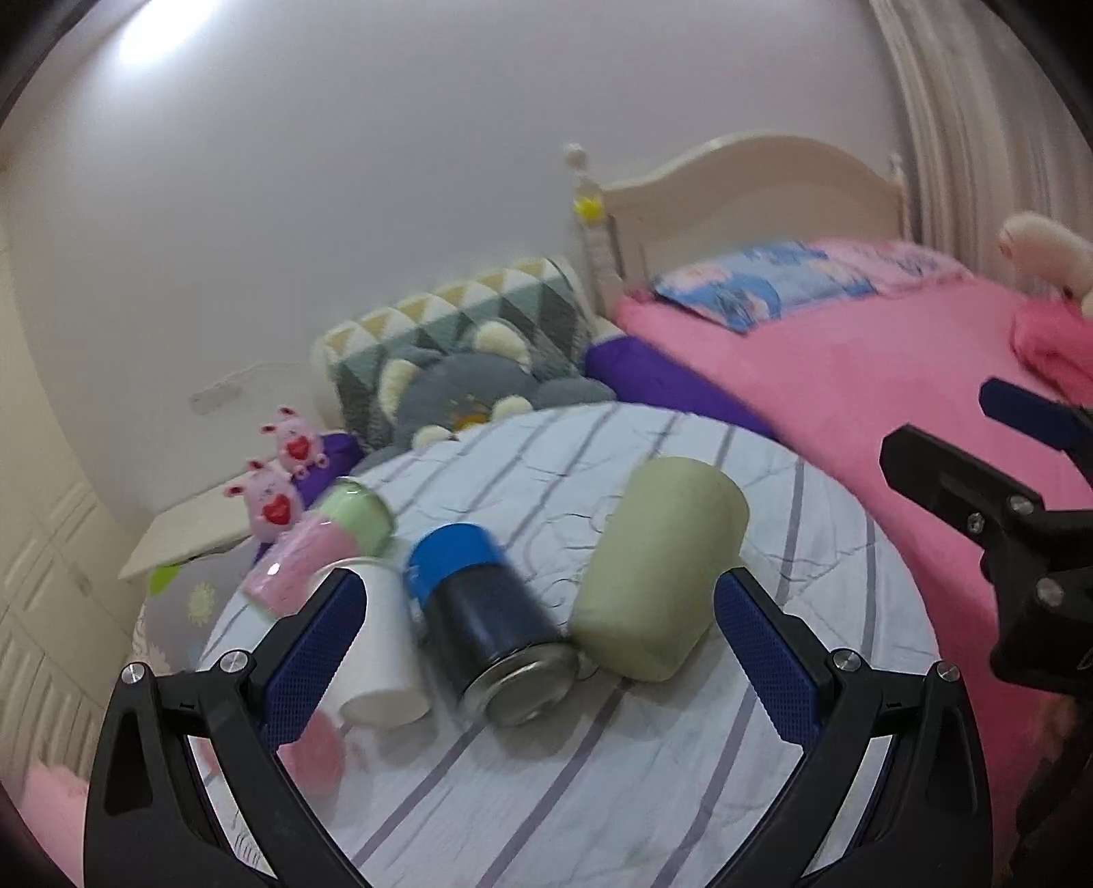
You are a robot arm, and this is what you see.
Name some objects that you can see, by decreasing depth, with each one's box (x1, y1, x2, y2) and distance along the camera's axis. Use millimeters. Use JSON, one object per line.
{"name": "triangle patterned cushion", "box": [324, 258, 590, 454], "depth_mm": 1008}
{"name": "blue pillow", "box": [652, 241, 876, 333], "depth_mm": 924}
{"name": "gray plush toy", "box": [360, 320, 615, 470], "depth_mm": 886}
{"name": "pink pig toy", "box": [260, 406, 329, 480], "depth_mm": 812}
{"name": "pink pig toy", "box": [224, 460, 305, 543], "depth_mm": 606}
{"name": "pink green can", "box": [243, 477, 395, 616], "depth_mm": 293}
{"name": "white cup", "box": [312, 557, 430, 729], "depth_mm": 174}
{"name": "light green cylinder", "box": [569, 456, 749, 682], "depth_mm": 172}
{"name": "black blue can", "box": [406, 523, 578, 725], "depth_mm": 165}
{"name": "pink round object", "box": [197, 710, 345, 796], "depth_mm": 149}

